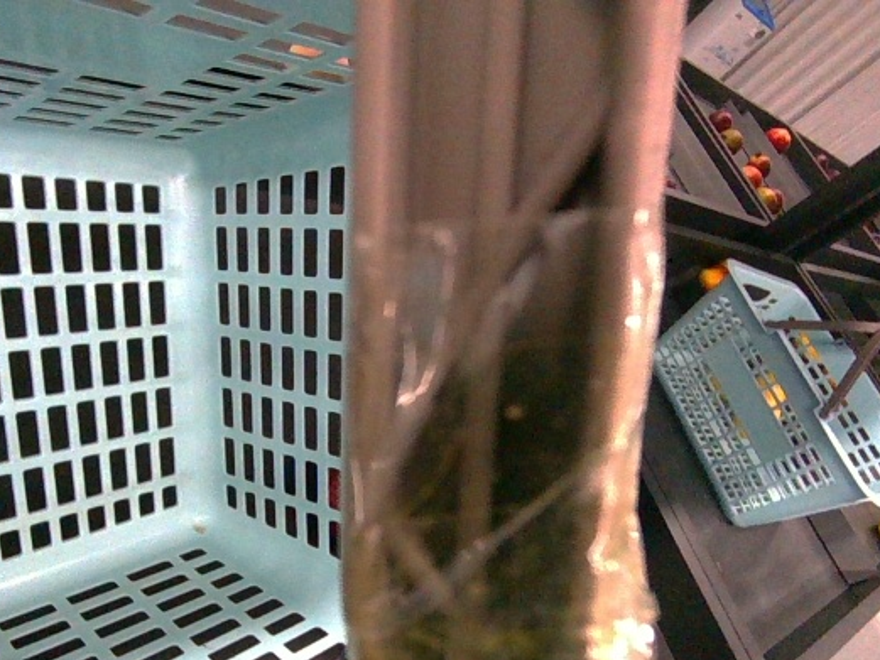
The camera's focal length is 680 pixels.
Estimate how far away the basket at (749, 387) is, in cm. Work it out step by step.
Actual size ~ 36.3 cm
Opposite edges: (720, 284), (830, 508)
Size in the image = sqrt((830 - 720)**2 + (508 - 284)**2) = 250 px
Depth = focal length * actual size / size in the image = 680 * 36.3 / 250 = 98.7 cm
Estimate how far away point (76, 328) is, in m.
0.296
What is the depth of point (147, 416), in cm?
32.7
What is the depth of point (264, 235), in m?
0.340
